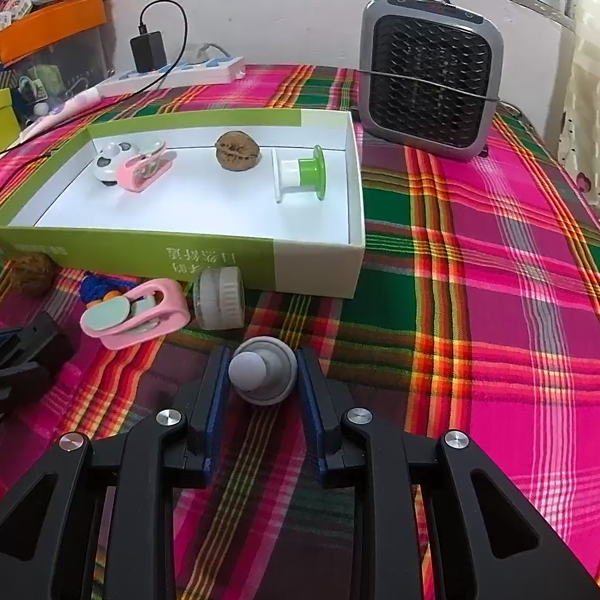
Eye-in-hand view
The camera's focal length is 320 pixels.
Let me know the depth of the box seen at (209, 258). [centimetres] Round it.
Depth: 15 centimetres.
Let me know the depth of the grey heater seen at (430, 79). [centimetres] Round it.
Depth: 19 centimetres.
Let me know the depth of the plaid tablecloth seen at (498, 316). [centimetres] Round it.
Depth: 13 centimetres.
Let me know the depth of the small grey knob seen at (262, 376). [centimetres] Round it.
Depth: 10 centimetres.
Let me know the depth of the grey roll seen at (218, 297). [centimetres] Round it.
Depth: 13 centimetres.
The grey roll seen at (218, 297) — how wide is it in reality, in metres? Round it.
About 0.02 metres.
